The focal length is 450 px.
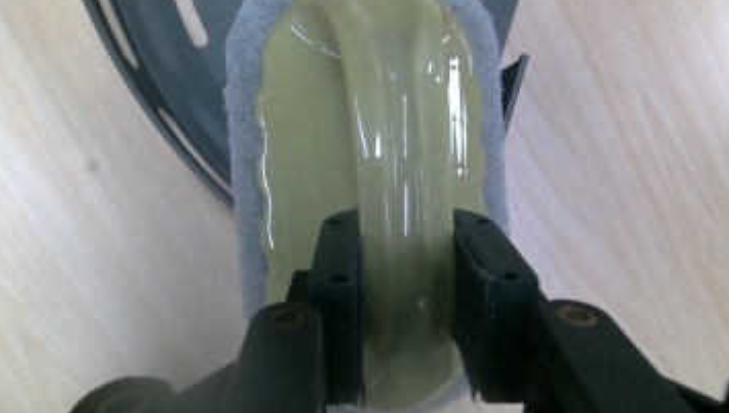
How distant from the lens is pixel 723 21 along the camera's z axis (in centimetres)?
24.4

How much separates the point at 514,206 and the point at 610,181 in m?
0.057

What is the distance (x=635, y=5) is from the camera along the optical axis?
0.784 ft

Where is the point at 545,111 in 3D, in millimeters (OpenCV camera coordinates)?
(98, -51, 243)

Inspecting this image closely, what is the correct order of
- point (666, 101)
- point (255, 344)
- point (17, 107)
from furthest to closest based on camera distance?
point (666, 101) → point (17, 107) → point (255, 344)

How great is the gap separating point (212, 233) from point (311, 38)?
0.505 feet

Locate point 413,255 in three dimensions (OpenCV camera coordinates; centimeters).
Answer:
(1.0, 1.0, 9.3)

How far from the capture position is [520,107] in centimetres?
24.2

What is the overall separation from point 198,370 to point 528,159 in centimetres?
21.5

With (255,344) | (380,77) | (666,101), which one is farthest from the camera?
(666,101)

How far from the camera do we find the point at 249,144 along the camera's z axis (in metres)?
0.118

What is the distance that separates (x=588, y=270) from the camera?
0.255 metres

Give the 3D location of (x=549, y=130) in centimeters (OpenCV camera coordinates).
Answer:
(10.1, -4.1, 24.4)

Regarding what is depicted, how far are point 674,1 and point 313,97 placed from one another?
0.237 meters

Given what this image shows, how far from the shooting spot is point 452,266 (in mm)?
94

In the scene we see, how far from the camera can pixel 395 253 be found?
93 mm

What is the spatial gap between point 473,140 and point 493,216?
2.3 cm

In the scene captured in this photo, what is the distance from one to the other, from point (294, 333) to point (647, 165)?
0.254m

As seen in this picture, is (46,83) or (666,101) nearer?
(46,83)

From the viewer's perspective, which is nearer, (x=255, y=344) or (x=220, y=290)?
(x=255, y=344)

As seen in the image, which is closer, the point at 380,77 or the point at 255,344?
the point at 255,344

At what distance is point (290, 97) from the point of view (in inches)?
4.36

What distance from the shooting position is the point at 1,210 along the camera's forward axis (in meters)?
0.223
